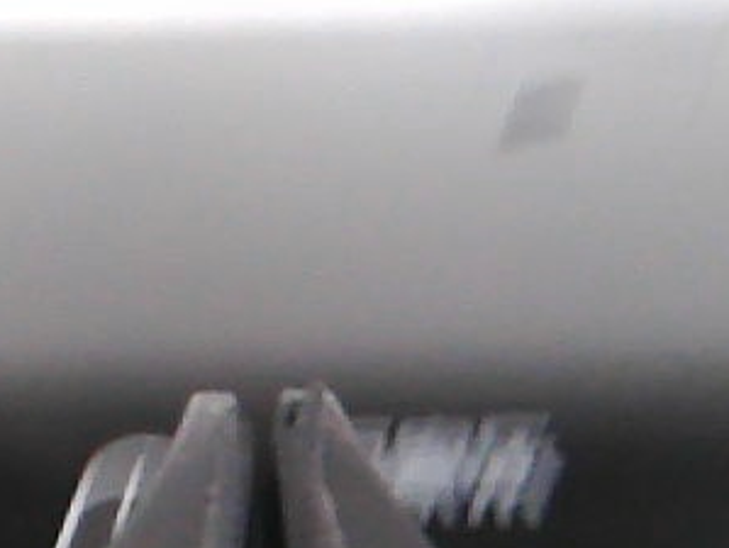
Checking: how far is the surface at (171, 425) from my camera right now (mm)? 260 millimeters
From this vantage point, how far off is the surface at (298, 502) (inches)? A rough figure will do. 4 inches
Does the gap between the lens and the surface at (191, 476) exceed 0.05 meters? Yes
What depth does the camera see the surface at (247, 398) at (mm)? 270 millimeters
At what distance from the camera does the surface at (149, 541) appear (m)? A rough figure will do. 0.09 meters
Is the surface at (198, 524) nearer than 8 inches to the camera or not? Yes
